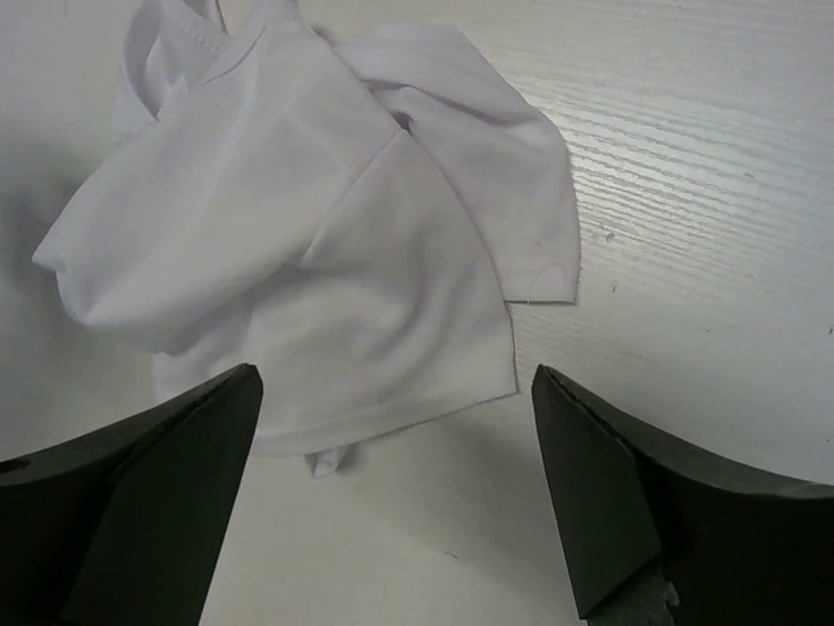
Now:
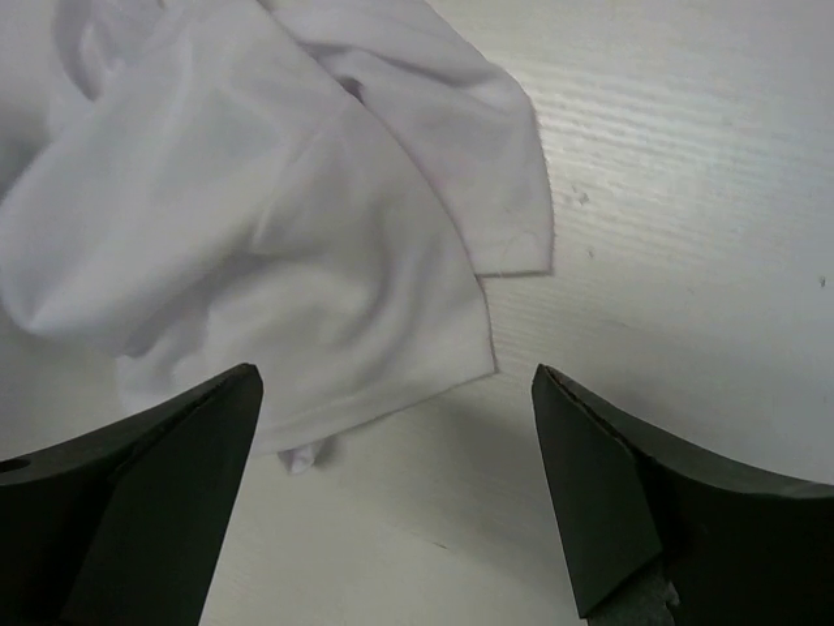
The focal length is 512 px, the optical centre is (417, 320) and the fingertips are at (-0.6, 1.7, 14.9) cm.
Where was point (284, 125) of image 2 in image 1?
[343, 154]
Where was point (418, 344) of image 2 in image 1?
[445, 362]
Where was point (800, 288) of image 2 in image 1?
[809, 335]
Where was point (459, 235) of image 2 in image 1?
[492, 263]
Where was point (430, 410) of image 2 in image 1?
[451, 425]
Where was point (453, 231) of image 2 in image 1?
[487, 259]
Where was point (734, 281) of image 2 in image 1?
[746, 322]
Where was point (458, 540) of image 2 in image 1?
[469, 552]
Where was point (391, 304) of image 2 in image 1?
[423, 323]
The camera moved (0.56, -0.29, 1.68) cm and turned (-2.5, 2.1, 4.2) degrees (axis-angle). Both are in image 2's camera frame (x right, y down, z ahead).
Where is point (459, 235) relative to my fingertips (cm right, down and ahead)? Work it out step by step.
Match in image 1: (492, 263)
Lens distortion: small
Corrected for the turn = (492, 263) rotated by (2.5, -2.1, -4.2) degrees = (468, 236)
Parallax in x = 468 - 459 = 9 px, too small to triangulate
Depth by eye ≈ 22.9 cm
Right of the camera = (x - centre x) × depth / focal length = (459 - 417) × 22.9 / 512 = 1.9 cm
Down from the camera = (y - centre y) × depth / focal length = (235 - 320) × 22.9 / 512 = -3.8 cm
Offset = (right, down, depth) - fingertips = (1.9, -3.8, 22.9) - (-0.6, 1.7, 14.9) = (2.5, -5.5, 8.0) cm
Between the fingers? no
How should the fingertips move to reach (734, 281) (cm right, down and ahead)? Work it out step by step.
Match in image 1: (746, 322)
Lens distortion: small, but the point shifts too little to triangulate reliably
Depth by eye ≈ 19.2 cm
Right of the camera = (x - centre x) × depth / focal length = (734 - 417) × 19.2 / 512 = 11.9 cm
Down from the camera = (y - centre y) × depth / focal length = (281 - 320) × 19.2 / 512 = -1.5 cm
Offset = (right, down, depth) - fingertips = (11.9, -1.5, 19.2) - (-0.6, 1.7, 14.9) = (12.5, -3.2, 4.3) cm
Between the fingers? no
